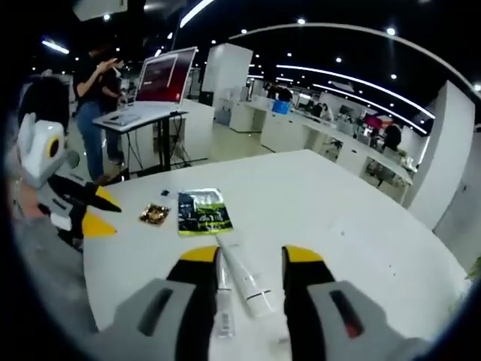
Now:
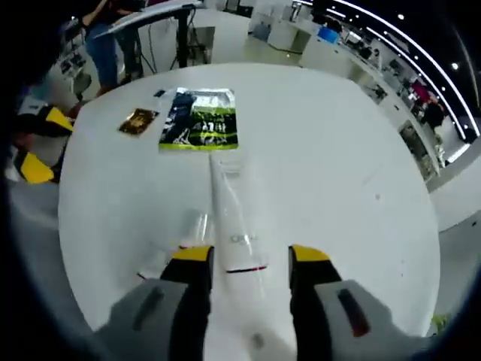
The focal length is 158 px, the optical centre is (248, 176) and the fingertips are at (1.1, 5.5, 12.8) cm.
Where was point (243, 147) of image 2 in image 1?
[237, 229]
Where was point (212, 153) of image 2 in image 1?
[217, 234]
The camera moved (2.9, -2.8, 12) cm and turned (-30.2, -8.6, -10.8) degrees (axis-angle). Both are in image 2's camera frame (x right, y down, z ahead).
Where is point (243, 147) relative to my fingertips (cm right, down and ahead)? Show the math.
Match in image 1: (237, 229)
Lens distortion: too large to triangulate
Depth by eye ≈ 23.0 cm
Right of the camera = (x - centre x) · depth / focal length = (243 - 248) · 23.0 / 158 = -0.7 cm
Down from the camera = (y - centre y) · depth / focal length = (147 - 176) · 23.0 / 158 = -4.2 cm
Offset = (right, down, depth) - fingertips = (-0.7, -4.2, 23.0) - (1.1, 5.5, 12.8) = (-1.8, -9.7, 10.2) cm
Would closing now pinch that exact spot? no
